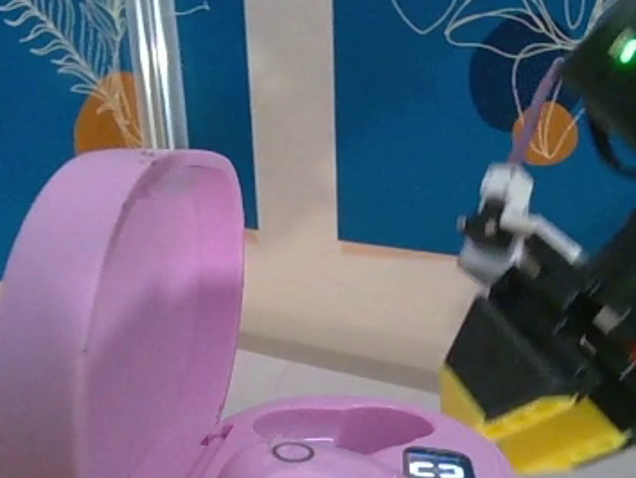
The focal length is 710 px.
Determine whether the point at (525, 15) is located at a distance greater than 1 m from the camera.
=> no
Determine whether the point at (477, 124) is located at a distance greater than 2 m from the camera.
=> no
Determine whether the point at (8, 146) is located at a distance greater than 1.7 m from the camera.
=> no
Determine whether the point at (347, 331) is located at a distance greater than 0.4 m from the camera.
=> yes
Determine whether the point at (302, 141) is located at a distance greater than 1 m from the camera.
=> no
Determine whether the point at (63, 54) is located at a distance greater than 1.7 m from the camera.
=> no
